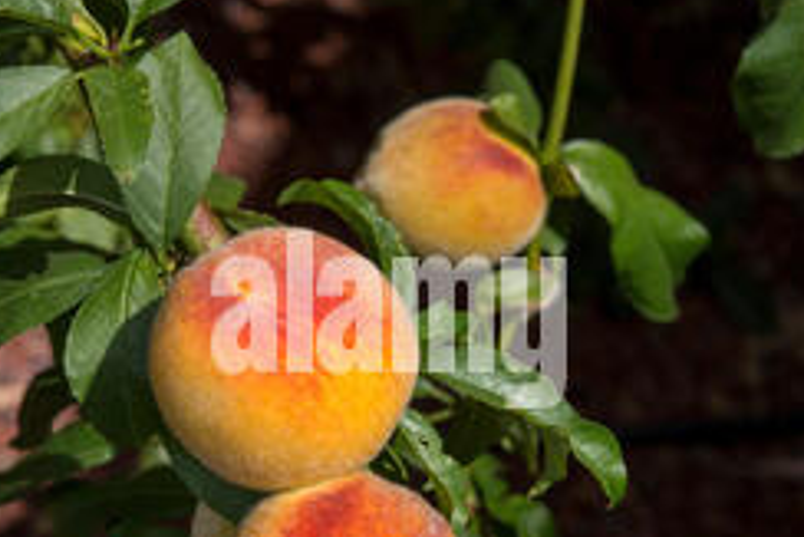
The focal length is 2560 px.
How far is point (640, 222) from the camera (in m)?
0.82
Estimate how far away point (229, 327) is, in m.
0.62
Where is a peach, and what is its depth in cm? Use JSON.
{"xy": [281, 360], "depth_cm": 62.4}
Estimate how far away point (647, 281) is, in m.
0.81
